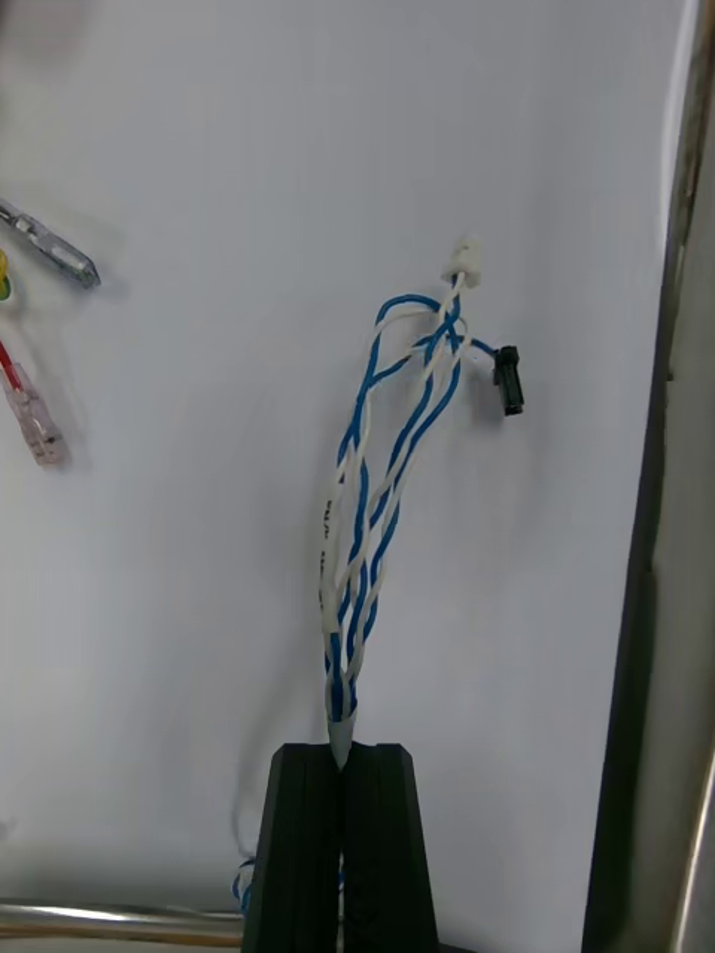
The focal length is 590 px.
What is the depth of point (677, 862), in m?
0.120
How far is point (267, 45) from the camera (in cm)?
10.8
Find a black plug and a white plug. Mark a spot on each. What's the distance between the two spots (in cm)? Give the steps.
Black plug: at (505, 362), depth ≈ 11.6 cm
White plug: at (468, 256), depth ≈ 11.5 cm
Offset across the image ≈ 2.2 cm
Depth offset = 11.6 - 11.5 = 0.1 cm
Straight-line distance = √(offset across the image² + depth offset²) = √(2.2² + 0.1²) = 2.2 cm
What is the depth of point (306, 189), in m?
0.114
